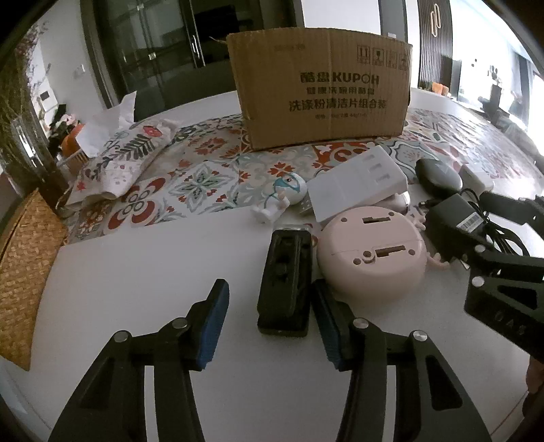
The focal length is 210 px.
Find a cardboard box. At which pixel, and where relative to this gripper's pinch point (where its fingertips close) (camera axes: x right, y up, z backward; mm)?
(322,88), offset (61, 196, -62)

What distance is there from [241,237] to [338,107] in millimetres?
193

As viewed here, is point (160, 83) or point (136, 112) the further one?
point (136, 112)

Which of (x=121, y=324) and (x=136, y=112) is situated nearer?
(x=121, y=324)

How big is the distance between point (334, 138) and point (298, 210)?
0.15 meters

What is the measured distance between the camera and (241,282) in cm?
14.2

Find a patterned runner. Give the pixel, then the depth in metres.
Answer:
[203,176], 0.235 metres

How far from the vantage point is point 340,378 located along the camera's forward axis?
9.2 cm

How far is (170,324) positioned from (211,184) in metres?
0.18

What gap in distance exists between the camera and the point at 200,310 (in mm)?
86

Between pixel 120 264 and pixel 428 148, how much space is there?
42.4 centimetres

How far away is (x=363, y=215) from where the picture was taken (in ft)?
0.40

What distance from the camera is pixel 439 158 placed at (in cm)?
21.2

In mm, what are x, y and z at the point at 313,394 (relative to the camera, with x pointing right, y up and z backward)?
(25, -91, -89)

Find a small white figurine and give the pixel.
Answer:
[282, 197]

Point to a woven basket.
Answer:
(23, 272)

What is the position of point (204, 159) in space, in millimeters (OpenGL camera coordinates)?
(-88, 96, -260)

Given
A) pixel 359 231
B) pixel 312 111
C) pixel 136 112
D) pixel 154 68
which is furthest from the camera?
pixel 136 112

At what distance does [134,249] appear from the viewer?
0.575ft

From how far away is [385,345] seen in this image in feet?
0.20

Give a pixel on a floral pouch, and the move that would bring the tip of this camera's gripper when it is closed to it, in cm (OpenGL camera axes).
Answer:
[126,160], offset (-20.0, 13.4, -9.9)

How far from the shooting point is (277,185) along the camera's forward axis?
165 mm
